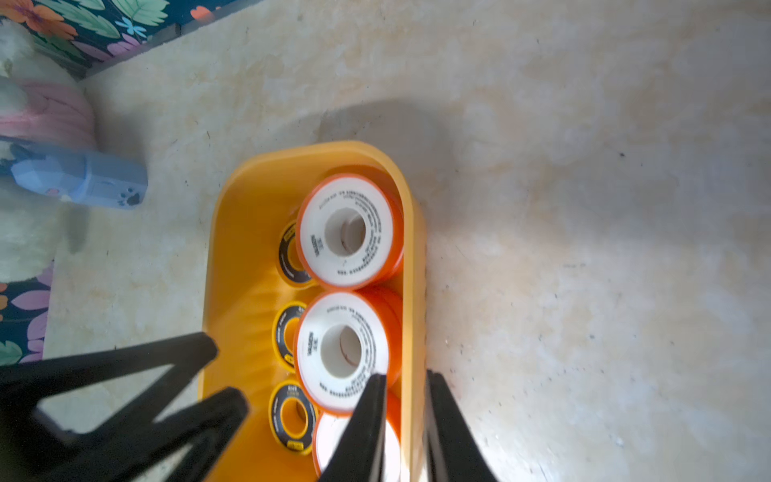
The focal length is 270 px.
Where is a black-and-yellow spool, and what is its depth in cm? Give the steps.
Position in the image: (293, 273)
Edge pixels: (281, 230), (300, 288)
Apparent span = √((300 − 281)² + (288 − 230)²) = 61 px
Physical span ≈ 5.0 cm
Distance from the camera = focal length × physical span / apparent span = 270 × 5.0 / 61 = 22.1 cm
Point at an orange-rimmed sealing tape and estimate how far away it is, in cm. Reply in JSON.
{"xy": [349, 218], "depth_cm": 19.0}
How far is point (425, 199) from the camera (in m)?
0.213
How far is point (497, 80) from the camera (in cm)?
20.0
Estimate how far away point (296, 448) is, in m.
0.214
